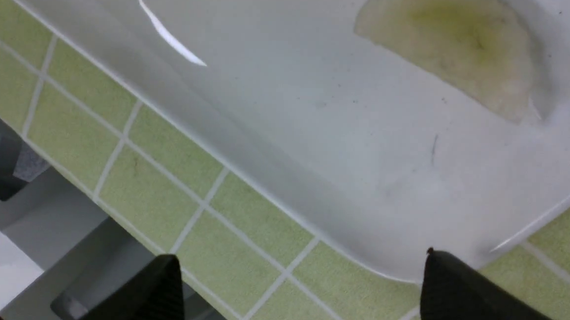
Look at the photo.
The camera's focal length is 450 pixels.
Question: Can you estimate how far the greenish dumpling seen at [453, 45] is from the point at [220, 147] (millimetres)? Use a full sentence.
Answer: The straight-line distance between the point at [220, 147] and the greenish dumpling seen at [453, 45] is 85 millimetres.

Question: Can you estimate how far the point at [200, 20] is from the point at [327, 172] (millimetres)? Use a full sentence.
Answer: The straight-line distance between the point at [327, 172] and the point at [200, 20] is 72 millimetres.

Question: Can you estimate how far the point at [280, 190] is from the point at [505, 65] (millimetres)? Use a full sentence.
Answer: The straight-line distance between the point at [505, 65] and the point at [280, 190] is 81 millimetres.

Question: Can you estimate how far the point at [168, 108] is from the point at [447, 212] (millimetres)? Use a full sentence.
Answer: The straight-line distance between the point at [447, 212] and the point at [168, 108] is 106 millimetres.

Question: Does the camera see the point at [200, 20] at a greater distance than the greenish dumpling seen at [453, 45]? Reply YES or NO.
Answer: YES.

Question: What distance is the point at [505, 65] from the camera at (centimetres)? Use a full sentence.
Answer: The camera sees the point at [505, 65] at a depth of 13.1 centimetres.

